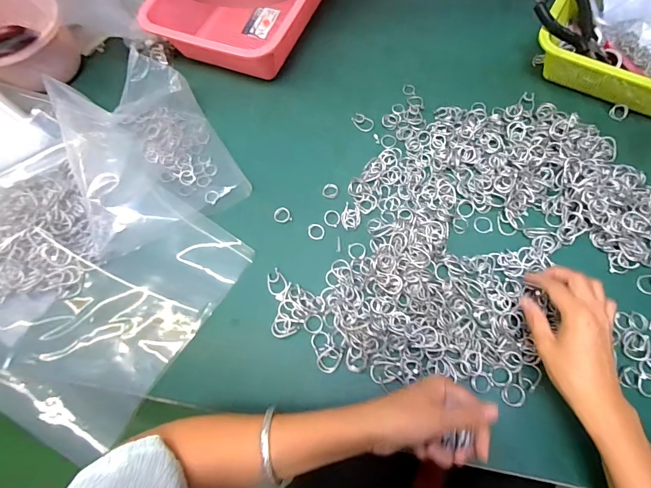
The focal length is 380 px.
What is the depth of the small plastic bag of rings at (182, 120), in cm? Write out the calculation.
Opposite edges: (130, 48), (228, 206)
Physical size ≈ 25.1 cm
Size in pixels = √((228 - 130)² + (206 - 48)²) = 186 px
Distance = focal length · physical size / size in pixels = 380 · 25.1 / 186 = 51.3 cm
